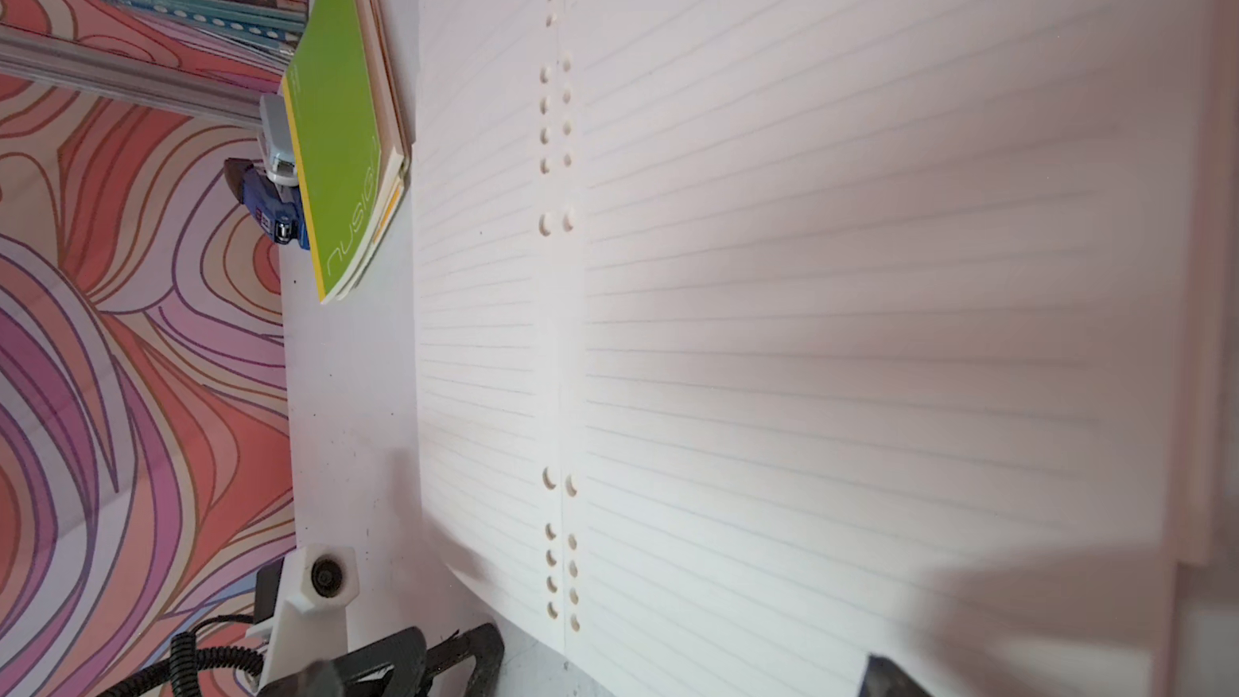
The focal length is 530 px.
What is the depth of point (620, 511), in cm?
17.7
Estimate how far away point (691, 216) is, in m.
0.147
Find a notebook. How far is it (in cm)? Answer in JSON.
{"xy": [821, 165], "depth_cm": 11.7}
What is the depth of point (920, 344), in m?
0.105
